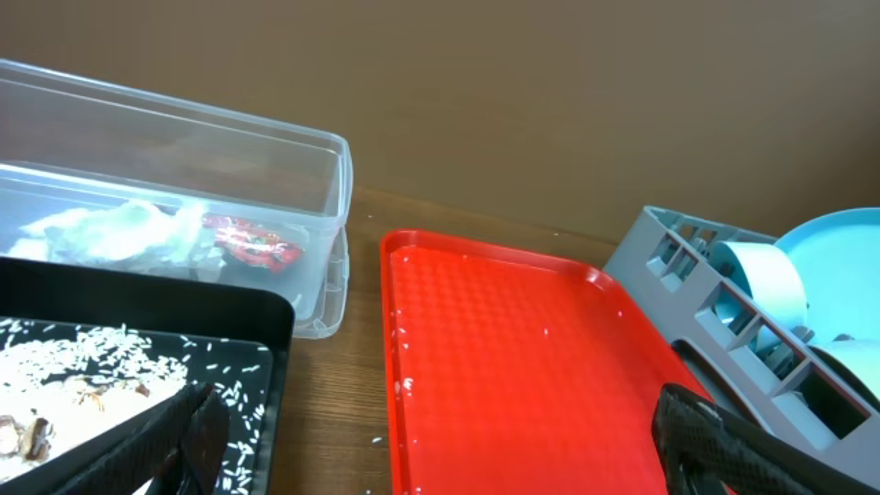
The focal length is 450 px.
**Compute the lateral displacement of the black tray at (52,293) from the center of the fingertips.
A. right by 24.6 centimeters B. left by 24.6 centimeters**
B

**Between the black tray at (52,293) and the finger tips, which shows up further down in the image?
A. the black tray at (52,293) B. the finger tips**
B

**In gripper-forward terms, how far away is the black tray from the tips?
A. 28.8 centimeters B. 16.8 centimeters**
B

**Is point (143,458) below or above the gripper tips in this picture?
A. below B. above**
A

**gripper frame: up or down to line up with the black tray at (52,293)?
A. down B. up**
A

